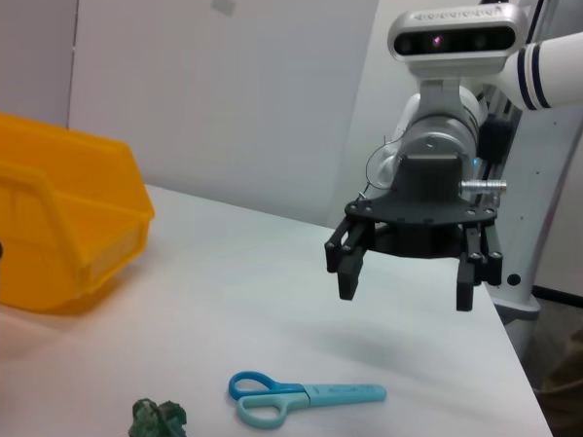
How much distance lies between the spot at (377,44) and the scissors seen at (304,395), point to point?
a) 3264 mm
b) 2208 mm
b
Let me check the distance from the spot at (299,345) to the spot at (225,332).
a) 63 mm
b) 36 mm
a
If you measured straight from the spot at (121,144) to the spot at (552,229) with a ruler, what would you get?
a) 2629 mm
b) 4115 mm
a
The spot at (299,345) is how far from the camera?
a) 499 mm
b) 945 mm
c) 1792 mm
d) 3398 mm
a
